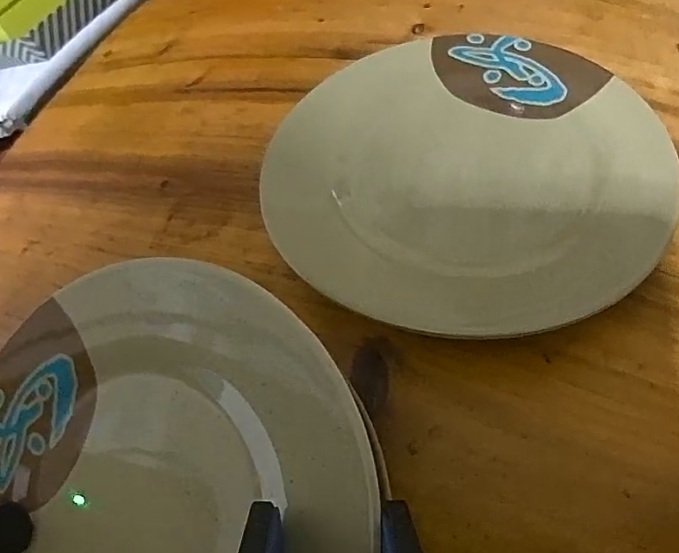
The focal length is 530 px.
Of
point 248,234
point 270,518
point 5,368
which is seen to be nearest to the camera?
point 270,518

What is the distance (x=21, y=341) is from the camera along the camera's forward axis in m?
0.154

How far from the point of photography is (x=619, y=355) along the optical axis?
143 mm

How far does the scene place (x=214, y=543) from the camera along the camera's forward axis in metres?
0.126

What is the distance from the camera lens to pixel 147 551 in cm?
13.0

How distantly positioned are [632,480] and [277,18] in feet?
1.019

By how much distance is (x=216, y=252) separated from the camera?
207mm

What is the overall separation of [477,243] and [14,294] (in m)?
0.222

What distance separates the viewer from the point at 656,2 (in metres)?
0.242

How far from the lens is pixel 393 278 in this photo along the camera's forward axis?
16.2 centimetres

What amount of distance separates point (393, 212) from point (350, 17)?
166 millimetres

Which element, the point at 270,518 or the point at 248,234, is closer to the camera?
the point at 270,518

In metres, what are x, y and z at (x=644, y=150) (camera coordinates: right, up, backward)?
(0.106, 0.049, -0.161)

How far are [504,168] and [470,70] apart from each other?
0.055 metres

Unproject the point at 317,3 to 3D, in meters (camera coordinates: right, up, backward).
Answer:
(-0.012, 0.176, -0.307)

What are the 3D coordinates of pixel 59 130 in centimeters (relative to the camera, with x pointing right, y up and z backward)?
(-18.6, 10.7, -31.7)

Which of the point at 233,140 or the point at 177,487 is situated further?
the point at 233,140

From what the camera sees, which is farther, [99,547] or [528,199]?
[528,199]

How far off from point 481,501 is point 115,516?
10.8cm

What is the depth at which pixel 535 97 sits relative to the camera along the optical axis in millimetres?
194

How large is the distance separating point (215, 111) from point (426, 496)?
21.4cm

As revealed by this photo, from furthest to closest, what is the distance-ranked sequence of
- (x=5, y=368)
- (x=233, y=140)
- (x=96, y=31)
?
(x=96, y=31) → (x=233, y=140) → (x=5, y=368)

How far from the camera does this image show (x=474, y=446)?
5.51 inches
